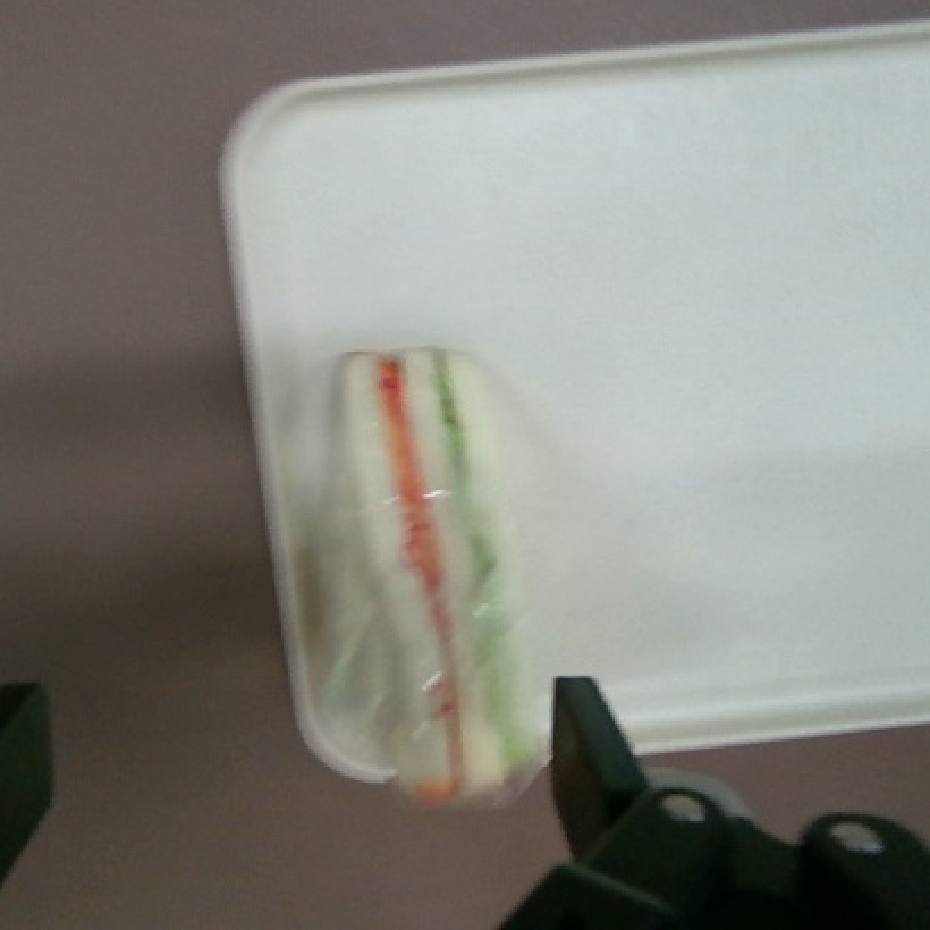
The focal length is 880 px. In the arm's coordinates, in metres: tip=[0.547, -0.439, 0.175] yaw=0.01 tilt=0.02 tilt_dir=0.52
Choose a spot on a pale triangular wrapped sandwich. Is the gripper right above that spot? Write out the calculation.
Pale triangular wrapped sandwich: pixel (434, 563)
Where the gripper would land: (377, 499)
Error right in the picture ≈ 0.018 m
Error up in the picture ≈ -0.016 m
Picture right, in the arm's axes = (cos(yaw), sin(yaw)) = (cos(0.01), sin(0.01)) = (1.000, 0.010)
Picture up, in the arm's axes = (-sin(yaw), cos(yaw)) = (-0.010, 1.000)
Move = error right × picture right + error up × picture up = 0.018 × (1.000, 0.010) + (-0.016) × (-0.010, 1.000) = (0.018, -0.016) m
Goal = tip + move = (0.547, -0.439) + (0.018, -0.016) = (0.565, -0.455) m
Length of the move = √(0.018² + (-0.016)²) = 0.024 m
Lined up (within 0.02 m)? 0.024 ≥ 0.02, so no
